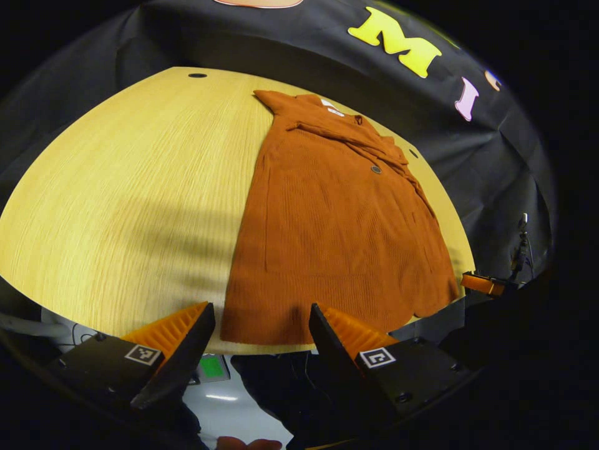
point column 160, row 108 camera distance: 208mm
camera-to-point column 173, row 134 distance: 191mm
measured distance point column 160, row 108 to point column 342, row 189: 321mm
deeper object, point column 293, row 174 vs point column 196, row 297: point column 293, row 174
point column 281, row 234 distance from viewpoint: 185mm
